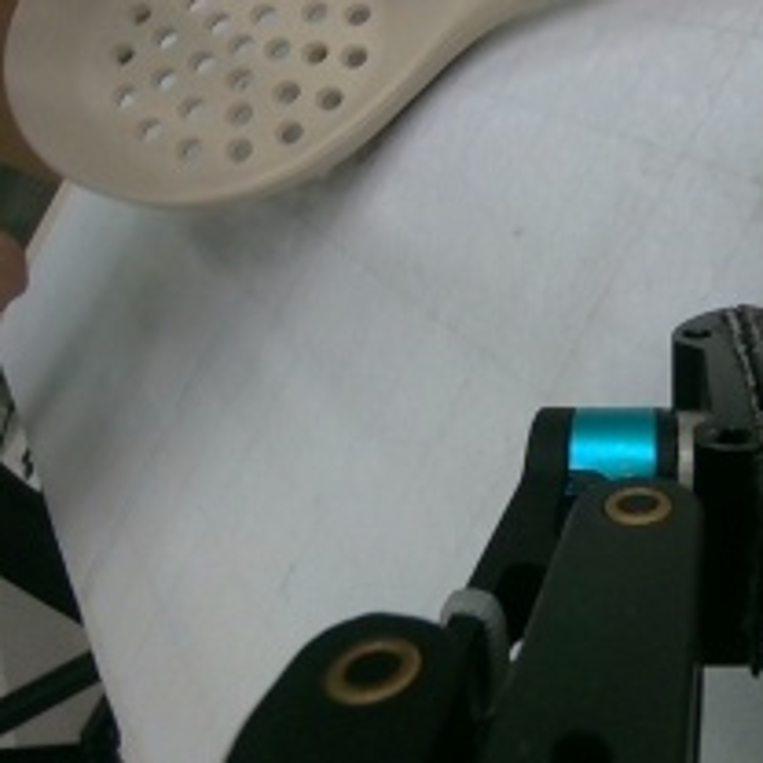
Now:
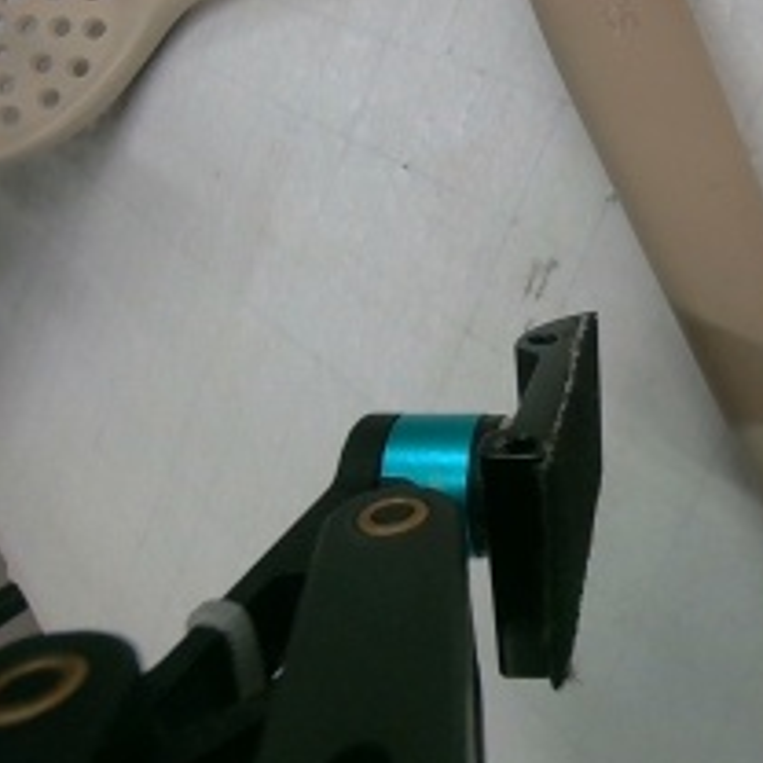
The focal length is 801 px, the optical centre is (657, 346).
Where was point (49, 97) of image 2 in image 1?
[290, 131]
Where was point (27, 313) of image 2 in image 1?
[202, 394]
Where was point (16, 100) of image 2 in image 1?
[250, 133]
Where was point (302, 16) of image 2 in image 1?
[677, 30]
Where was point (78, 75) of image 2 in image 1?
[328, 108]
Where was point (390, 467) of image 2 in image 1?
on the gripper
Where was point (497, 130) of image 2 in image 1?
out of view
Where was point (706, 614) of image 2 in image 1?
out of view
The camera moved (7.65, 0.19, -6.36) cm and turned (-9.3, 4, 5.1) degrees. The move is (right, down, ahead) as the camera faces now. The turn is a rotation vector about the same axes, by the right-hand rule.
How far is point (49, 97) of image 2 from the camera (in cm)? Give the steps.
Same point in image 1: (290, 131)
Lens distortion: too large to triangulate
Depth by eye ≈ 24.5 cm
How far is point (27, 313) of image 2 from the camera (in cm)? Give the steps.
Same point in image 1: (202, 394)
Lens distortion: too large to triangulate
Depth by eye ≈ 26.7 cm
